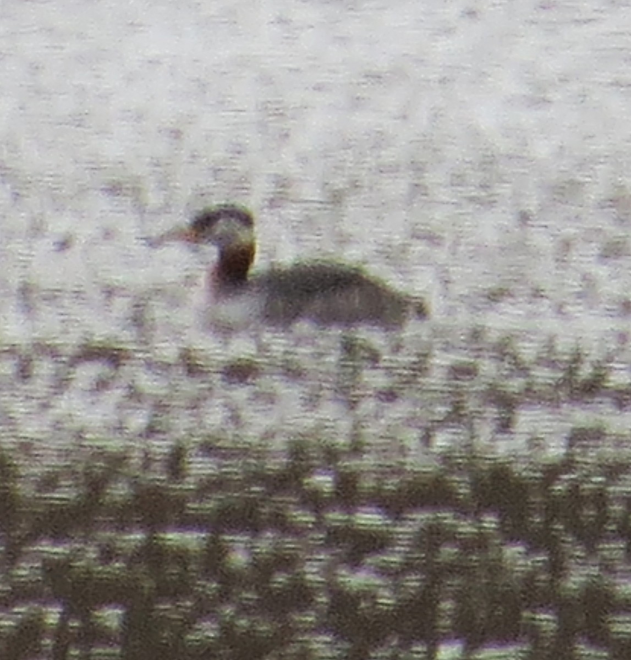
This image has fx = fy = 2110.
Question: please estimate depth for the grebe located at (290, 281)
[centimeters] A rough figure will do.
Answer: 301 centimeters

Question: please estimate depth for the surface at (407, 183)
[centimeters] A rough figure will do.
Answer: 312 centimeters

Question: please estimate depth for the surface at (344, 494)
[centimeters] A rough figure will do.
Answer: 288 centimeters

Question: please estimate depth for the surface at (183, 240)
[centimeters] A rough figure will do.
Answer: 304 centimeters

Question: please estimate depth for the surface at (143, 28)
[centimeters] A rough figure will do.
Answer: 348 centimeters

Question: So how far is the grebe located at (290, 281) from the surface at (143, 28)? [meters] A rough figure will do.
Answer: 0.69 meters

